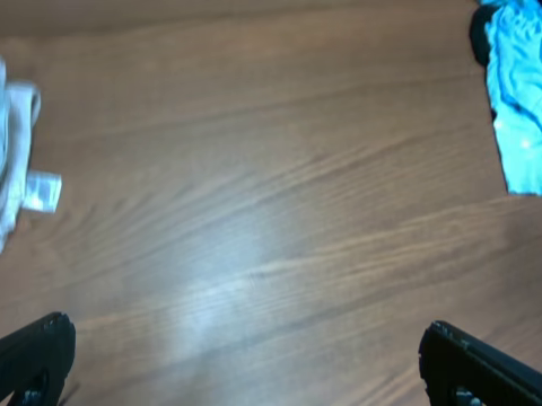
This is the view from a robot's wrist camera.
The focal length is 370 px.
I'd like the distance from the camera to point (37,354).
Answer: Roughly 77 millimeters
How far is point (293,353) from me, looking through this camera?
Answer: Roughly 414 millimeters
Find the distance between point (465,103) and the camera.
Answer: Roughly 610 millimeters
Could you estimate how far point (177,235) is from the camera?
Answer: Roughly 424 millimeters
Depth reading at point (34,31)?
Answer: Roughly 456 millimeters
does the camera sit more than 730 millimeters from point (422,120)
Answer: No
